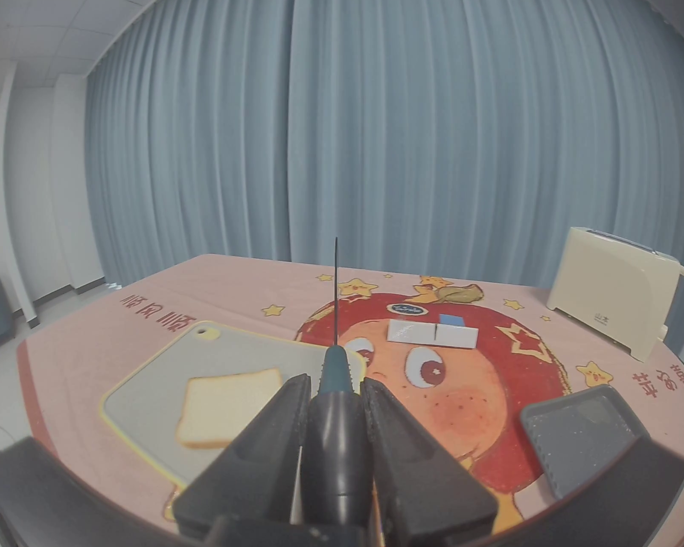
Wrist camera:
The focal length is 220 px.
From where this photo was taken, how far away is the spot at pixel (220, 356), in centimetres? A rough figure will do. ~24 centimeters
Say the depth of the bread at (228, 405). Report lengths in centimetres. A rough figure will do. ~17 centimeters
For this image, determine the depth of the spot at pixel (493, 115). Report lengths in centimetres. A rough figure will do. ~67 centimeters
